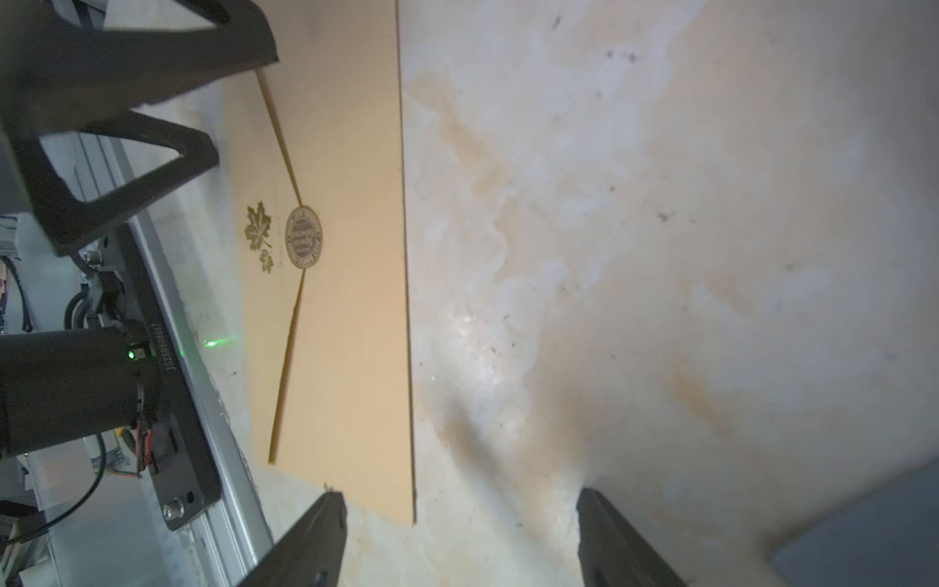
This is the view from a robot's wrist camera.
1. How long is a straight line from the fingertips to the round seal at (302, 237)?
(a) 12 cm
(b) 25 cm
a
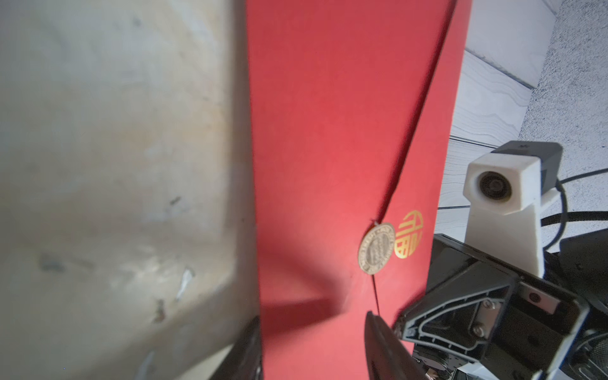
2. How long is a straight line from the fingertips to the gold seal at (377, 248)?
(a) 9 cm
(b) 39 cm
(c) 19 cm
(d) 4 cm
d
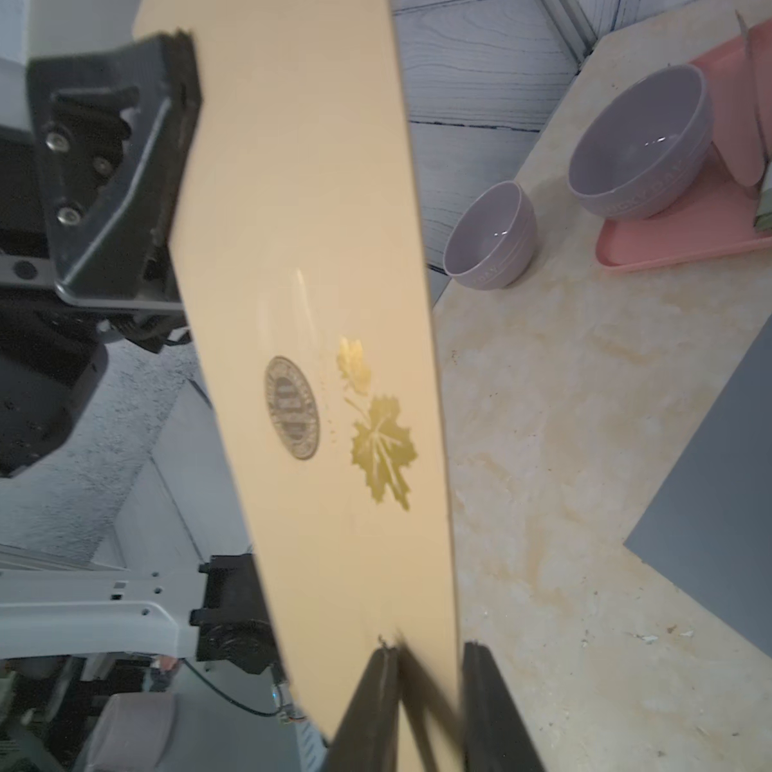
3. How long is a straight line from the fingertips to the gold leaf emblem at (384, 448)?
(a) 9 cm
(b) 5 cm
b
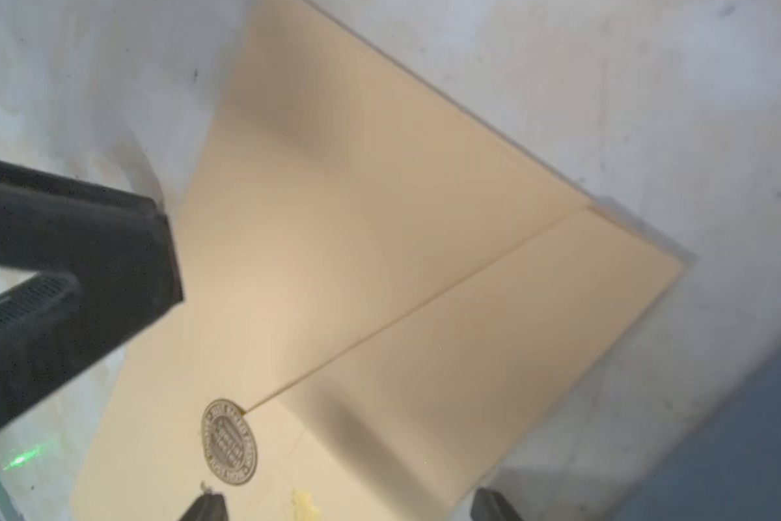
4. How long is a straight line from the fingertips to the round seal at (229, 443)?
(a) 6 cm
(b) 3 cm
a
